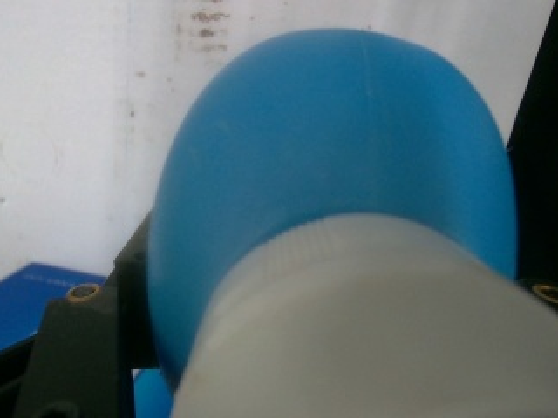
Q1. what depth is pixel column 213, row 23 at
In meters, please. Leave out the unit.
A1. 0.279

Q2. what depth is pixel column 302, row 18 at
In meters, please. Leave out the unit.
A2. 0.276

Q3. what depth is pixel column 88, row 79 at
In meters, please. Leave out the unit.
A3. 0.292

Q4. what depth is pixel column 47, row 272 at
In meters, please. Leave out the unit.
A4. 0.328

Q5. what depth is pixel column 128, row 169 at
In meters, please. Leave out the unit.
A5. 0.312

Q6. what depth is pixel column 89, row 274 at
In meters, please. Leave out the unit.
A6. 0.337

